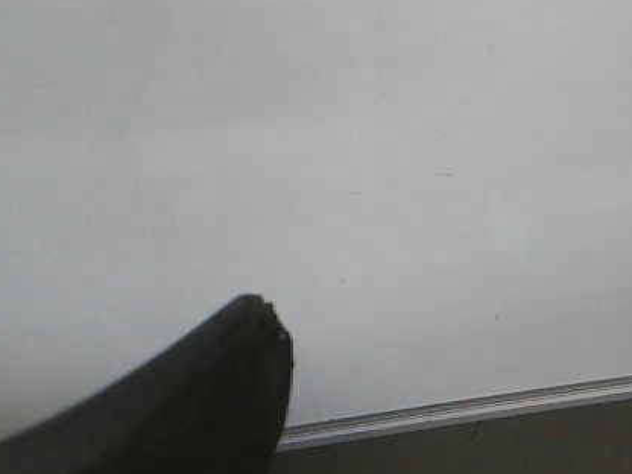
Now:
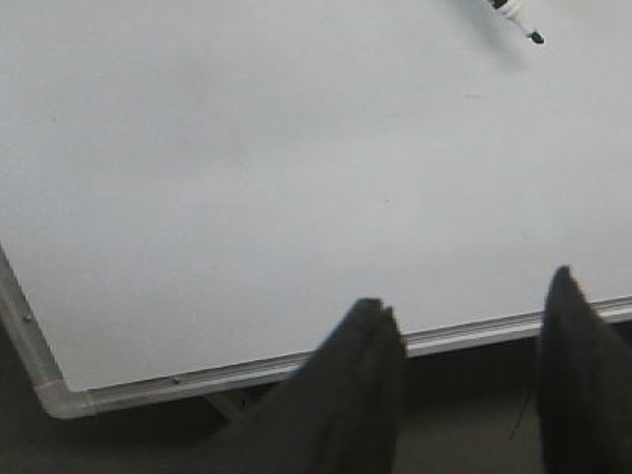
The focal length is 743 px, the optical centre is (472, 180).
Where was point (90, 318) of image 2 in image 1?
[1, 399]
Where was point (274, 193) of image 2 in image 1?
[213, 273]
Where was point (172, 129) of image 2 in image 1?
[91, 205]
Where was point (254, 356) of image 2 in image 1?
hidden
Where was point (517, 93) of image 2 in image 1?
[496, 172]
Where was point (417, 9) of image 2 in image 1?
[383, 80]
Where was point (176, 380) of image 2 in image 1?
hidden
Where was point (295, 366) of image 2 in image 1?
hidden
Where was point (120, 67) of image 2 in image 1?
[27, 136]
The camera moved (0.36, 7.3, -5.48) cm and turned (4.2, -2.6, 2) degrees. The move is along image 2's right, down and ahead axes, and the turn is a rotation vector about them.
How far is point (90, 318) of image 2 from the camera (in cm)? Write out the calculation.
In image 1: (1, 399)
Lens distortion: small
Corrected for the turn = (1, 399) rotated by (-4.2, 2.6, -2) degrees = (45, 469)
Disparity in y = 469 - 318 = 151 px
Pixels from centre = 469 - 180 = 289 px
Depth = (focal length * move down - pixels from centre * move ahead) / disparity = (743 * 7.3 - 289 * (-5.48)) / 151 = (5423.9 - (-1583.72)) / 151 = 7007.62 / 151 = 46.4 cm
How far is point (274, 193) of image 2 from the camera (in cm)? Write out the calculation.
In image 1: (213, 273)
Lens distortion: small
Corrected for the turn = (213, 273) rotated by (-4.2, 2.6, -2) degrees = (252, 336)
Disparity in y = 336 - 193 = 143 px
Pixels from centre = 336 - 180 = 156 px
Depth = (focal length * move down - pixels from centre * move ahead) / disparity = (743 * 7.3 - 156 * (-5.48)) / 143 = (5423.9 - (-854.88)) / 143 = 6278.78 / 143 = 43.9 cm
